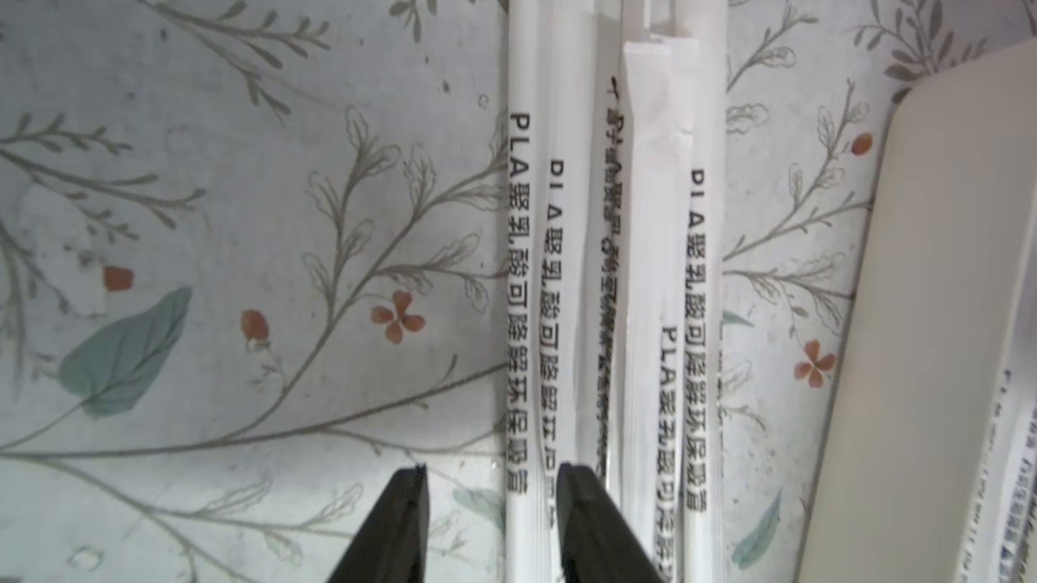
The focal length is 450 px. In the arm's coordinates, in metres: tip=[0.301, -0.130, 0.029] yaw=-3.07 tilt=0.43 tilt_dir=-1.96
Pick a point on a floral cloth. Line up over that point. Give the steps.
Floral cloth: pixel (200, 25)
Going straight down, the gripper lands at: (489, 439)
Offset right in the picture ≈ -0.060 m
Offset up in the picture ≈ 0.091 m
Picture right, in the arm's axes = (cos(yaw), sin(yaw)) = (cos(-3.07), sin(-3.07)) = (-0.997, -0.072)
Picture up, in the arm's axes = (-sin(yaw), cos(yaw)) = (0.072, -0.997)
Move = offset right × picture right + offset up × picture up = -0.060 × (-0.997, -0.072) + 0.091 × (0.072, -0.997) = (0.066, -0.086) m
Target = tip + move = (0.301, -0.130) + (0.066, -0.086) = (0.367, -0.216) m
Distance to move = √(0.066² + (-0.086)²) = 0.108 m
Already lined up (within 0.02 m)? 0.108 ≥ 0.02, so no
